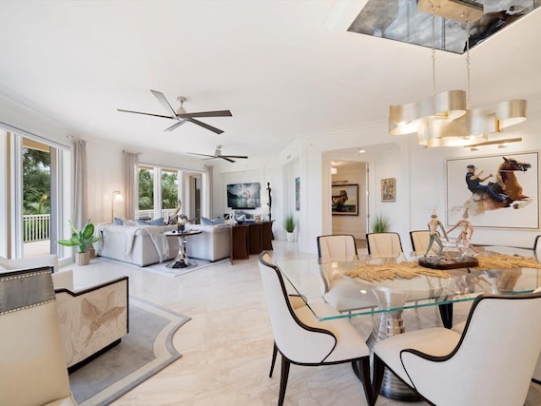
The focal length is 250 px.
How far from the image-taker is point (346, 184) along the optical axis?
8148 mm

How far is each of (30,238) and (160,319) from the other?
5531 mm

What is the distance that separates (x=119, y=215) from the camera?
6493mm

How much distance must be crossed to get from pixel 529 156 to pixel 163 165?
845 cm

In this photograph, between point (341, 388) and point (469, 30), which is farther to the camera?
point (469, 30)

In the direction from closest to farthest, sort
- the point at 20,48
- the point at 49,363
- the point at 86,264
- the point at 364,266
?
the point at 49,363 → the point at 364,266 → the point at 20,48 → the point at 86,264

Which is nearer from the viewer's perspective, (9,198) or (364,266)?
(364,266)

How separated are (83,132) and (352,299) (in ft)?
21.4

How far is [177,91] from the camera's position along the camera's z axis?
3.37 meters

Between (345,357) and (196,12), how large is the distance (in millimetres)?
2657

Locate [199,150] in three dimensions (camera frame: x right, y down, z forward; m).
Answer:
(-2.09, -1.55, 7.35)

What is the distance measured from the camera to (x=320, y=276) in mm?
1964

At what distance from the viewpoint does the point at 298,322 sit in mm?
1364

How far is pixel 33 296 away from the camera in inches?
43.8

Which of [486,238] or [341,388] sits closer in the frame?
[341,388]

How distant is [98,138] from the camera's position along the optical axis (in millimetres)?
6032

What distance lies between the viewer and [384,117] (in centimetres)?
436

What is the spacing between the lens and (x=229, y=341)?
2280 millimetres

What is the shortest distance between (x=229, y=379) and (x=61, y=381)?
1060mm

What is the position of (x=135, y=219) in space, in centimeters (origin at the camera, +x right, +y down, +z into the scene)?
(-370, 44, 690)

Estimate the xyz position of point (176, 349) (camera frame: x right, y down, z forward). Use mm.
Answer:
(-818, 1281, 2180)

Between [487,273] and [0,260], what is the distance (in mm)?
4493

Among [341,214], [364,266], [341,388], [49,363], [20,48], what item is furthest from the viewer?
[341,214]
